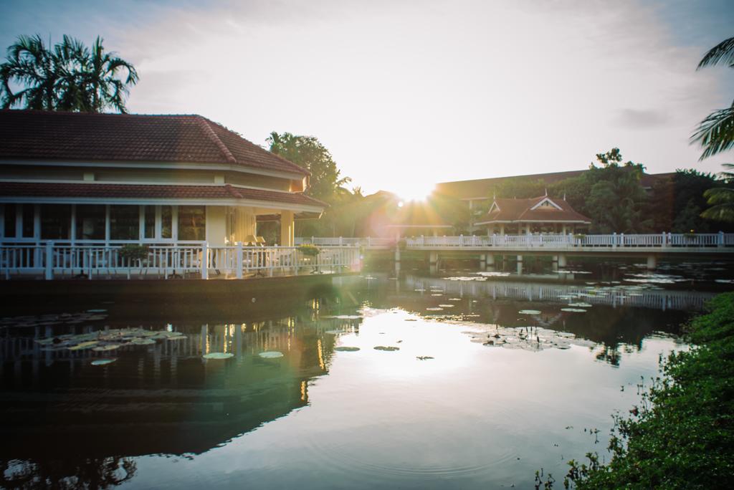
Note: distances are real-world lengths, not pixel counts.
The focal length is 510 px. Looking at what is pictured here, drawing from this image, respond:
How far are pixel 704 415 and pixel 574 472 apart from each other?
5.73 feet

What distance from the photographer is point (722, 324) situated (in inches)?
452

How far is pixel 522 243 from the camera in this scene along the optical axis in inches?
1502

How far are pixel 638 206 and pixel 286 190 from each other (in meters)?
42.5

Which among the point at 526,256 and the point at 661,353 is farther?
the point at 526,256

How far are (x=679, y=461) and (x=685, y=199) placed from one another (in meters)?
52.9

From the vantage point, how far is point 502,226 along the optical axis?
49000 millimetres

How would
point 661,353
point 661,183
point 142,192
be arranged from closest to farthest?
point 661,353 < point 142,192 < point 661,183

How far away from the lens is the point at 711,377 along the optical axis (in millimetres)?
6887

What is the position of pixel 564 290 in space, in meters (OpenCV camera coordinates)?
(8.59, 1.98, 22.28)

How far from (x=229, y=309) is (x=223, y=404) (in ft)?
26.4

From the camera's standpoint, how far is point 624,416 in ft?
20.5

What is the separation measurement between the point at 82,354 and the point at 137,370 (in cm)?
170

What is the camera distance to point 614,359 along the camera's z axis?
9.20 meters

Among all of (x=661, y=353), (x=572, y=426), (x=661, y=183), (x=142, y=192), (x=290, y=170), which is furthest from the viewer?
(x=661, y=183)

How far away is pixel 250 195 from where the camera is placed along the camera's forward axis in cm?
1769

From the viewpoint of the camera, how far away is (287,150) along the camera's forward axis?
53.8m

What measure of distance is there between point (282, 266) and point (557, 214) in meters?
36.9

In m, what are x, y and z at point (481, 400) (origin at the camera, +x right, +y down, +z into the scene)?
(1.54, 2.08, 6.88)

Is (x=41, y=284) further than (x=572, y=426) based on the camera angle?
Yes

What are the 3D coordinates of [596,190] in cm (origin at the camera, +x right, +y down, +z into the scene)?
(2295, -550, 5134)

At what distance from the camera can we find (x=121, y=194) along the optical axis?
16797 mm

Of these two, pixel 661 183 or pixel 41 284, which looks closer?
pixel 41 284
